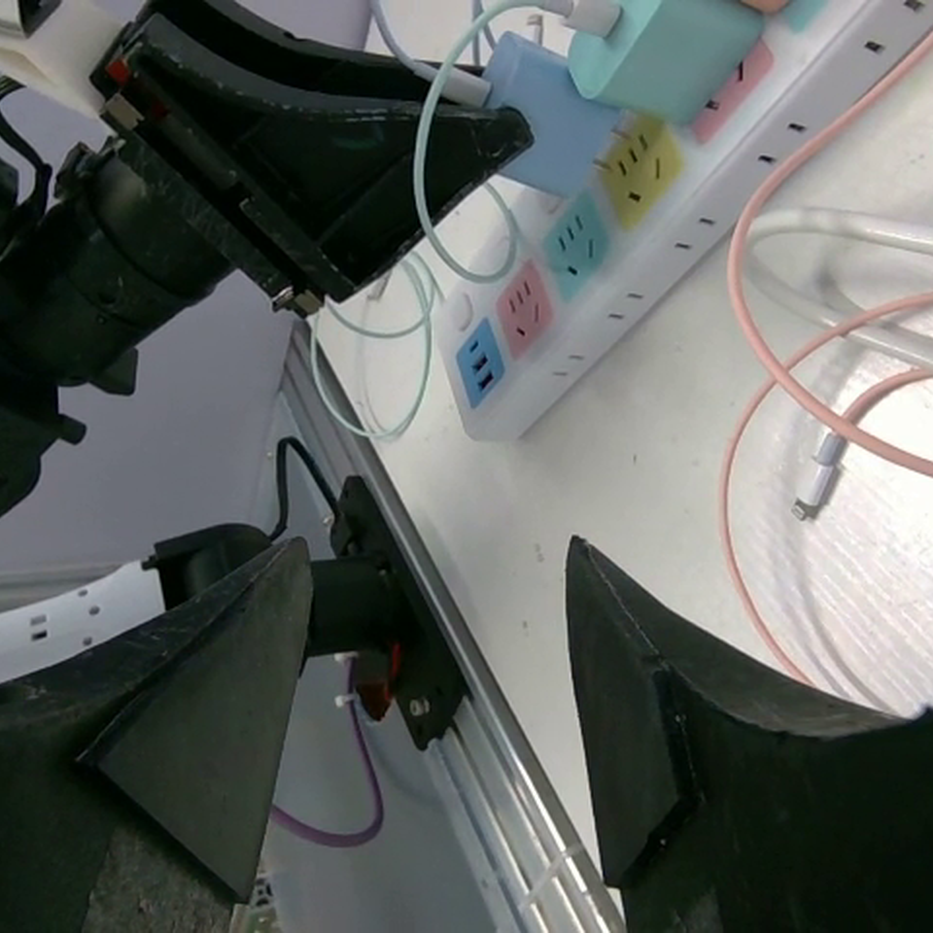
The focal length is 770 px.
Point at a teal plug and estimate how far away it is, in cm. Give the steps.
Pixel: (669, 53)
Endpoints: (570, 62), (739, 62)
Size in pixels = 739 - 570 = 169 px
Actual size ~ 5.3 cm
Distance = focal length * actual size / size in pixels = 770 * 5.3 / 169 = 24.1 cm
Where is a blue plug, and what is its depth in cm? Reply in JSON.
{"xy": [527, 76], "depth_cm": 24.6}
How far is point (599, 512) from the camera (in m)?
0.347
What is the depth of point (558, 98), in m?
0.252
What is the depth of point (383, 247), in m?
0.271
